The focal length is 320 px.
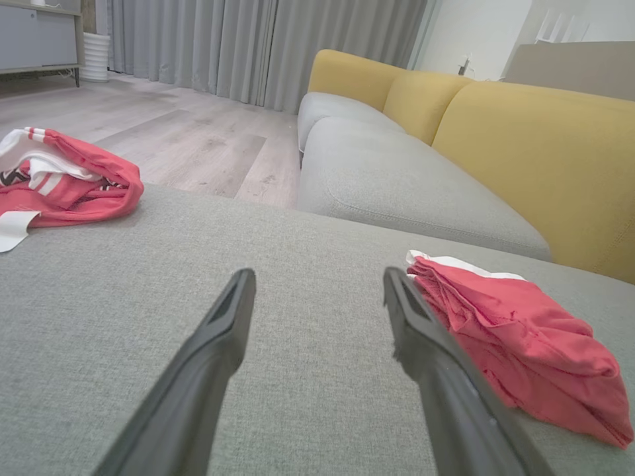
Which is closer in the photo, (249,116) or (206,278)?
(206,278)

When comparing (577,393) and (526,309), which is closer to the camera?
(577,393)

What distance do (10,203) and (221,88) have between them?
3585 millimetres

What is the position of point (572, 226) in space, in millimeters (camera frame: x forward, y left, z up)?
(749, -603, 28)

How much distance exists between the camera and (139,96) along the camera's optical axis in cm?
259.4

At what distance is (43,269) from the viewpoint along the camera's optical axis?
249 mm

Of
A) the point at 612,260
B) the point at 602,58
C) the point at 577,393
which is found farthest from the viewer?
the point at 602,58

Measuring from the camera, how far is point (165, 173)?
1.40 meters

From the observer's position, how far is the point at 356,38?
3.31 metres

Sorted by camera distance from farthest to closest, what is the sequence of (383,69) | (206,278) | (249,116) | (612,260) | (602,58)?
(249,116), (383,69), (602,58), (612,260), (206,278)

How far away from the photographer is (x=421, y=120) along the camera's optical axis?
178.8cm

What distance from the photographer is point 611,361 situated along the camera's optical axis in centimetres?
19.7

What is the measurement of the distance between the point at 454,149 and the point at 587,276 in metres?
1.02

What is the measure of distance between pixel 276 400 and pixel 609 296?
517 mm

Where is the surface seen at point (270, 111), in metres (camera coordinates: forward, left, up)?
(3.384, 0.485, 1.305)

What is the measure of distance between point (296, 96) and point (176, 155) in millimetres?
2223

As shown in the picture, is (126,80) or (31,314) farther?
(126,80)

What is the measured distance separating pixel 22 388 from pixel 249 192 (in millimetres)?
1298

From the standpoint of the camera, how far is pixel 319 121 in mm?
1524

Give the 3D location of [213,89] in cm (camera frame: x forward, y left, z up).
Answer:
(346.0, 109.9, 157.0)

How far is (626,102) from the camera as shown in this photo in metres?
0.75

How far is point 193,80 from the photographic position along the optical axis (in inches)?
134.34

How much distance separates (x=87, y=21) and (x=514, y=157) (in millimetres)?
3231
